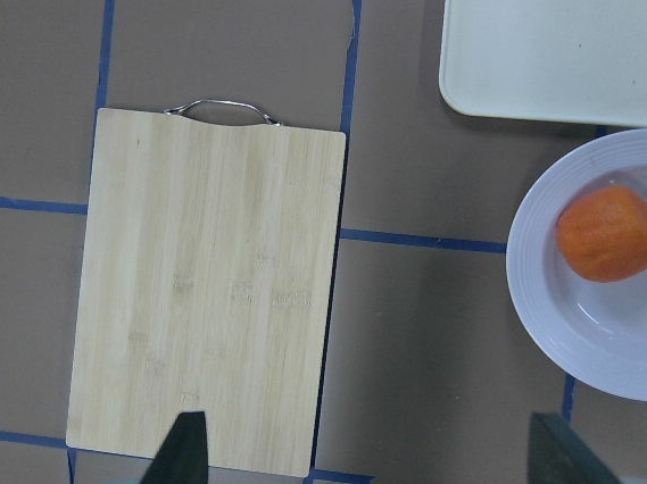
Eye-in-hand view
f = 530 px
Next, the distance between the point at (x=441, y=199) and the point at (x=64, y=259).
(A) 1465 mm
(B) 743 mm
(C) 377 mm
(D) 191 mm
C
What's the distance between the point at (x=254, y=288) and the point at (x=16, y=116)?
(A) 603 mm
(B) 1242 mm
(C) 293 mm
C
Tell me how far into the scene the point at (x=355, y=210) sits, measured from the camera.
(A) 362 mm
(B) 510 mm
B
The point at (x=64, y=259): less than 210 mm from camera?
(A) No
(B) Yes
A
